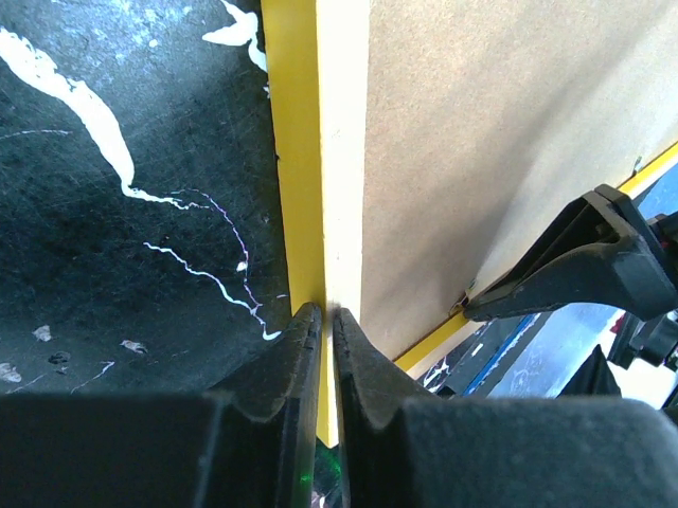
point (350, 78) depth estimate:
11 centimetres
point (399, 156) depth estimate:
15 centimetres
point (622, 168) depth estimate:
33 centimetres
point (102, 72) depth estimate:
9 centimetres
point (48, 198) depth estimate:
9 centimetres
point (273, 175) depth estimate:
13 centimetres
